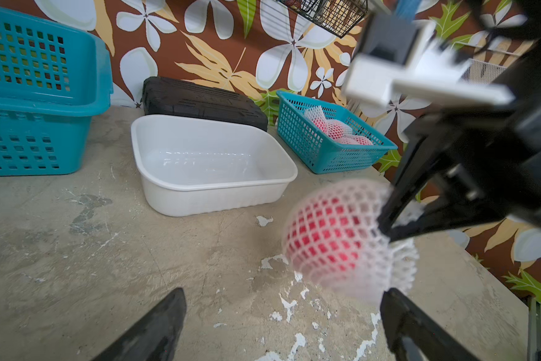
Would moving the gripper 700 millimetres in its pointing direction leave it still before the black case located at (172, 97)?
No.
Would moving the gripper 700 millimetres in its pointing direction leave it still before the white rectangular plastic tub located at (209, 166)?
No.
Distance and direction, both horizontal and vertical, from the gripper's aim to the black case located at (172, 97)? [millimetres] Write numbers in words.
Two hundred six millimetres left and forty-eight millimetres up.
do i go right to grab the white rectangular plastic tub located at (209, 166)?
No.
